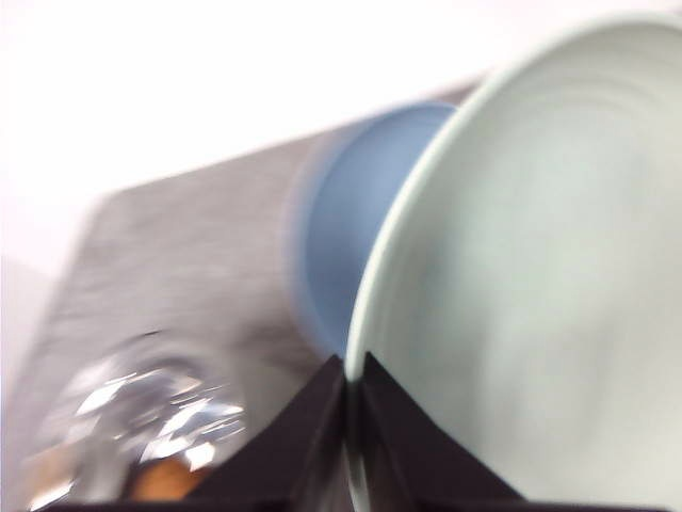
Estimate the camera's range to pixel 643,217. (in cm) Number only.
17.5
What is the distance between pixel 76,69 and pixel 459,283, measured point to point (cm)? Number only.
71.2
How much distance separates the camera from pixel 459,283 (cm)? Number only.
15.8
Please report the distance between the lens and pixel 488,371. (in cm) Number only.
16.8
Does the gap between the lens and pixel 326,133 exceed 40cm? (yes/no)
Yes.
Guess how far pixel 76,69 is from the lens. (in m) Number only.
0.671
